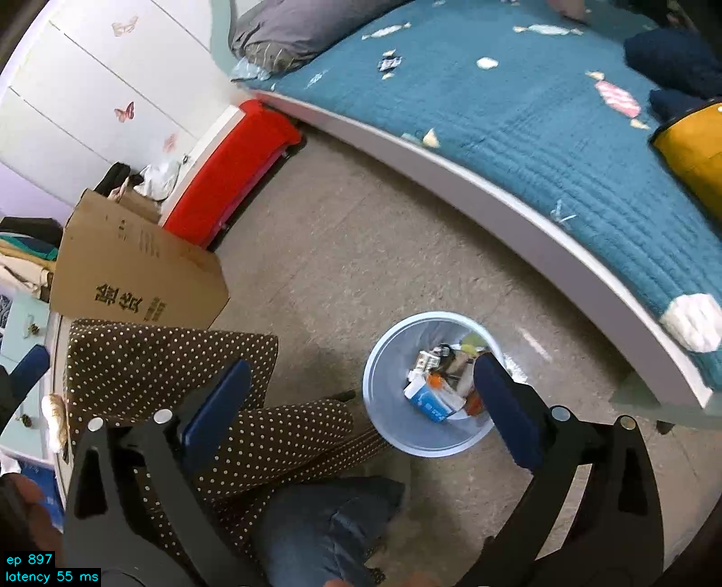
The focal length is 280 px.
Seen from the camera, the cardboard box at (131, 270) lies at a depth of 80cm.
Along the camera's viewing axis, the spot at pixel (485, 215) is 40cm out.
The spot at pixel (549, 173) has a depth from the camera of 26cm.
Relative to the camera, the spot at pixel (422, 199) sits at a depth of 85cm.
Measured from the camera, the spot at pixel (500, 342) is 61cm away.
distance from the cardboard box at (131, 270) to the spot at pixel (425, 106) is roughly 111cm
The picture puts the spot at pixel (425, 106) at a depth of 40cm.
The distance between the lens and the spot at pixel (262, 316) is 103cm.
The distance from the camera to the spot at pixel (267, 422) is 27cm.
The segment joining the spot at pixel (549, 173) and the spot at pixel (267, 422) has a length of 43cm.
